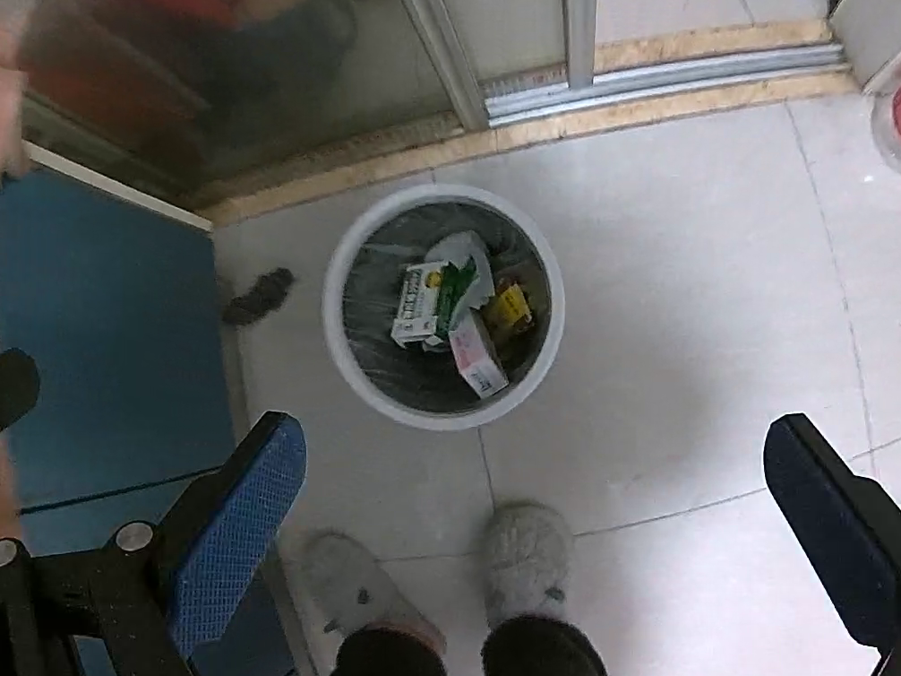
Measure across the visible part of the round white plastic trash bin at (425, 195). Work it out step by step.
True size ≈ 24.3 cm
Edge pixels: (443, 185), (443, 430)
Size in the image = 430 − 185 = 245 px
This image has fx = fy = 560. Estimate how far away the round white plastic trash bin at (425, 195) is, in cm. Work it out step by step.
Depth = focal length × true size ÷ size in the image = 560 × 24.3 ÷ 245 = 55.5 cm
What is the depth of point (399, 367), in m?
0.61
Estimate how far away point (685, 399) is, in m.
0.73
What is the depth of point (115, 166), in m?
0.67
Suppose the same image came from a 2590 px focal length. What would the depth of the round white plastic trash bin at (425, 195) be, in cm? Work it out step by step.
Depth = focal length × true size ÷ size in the image = 2590 × 24.3 ÷ 245 = 256.9 cm
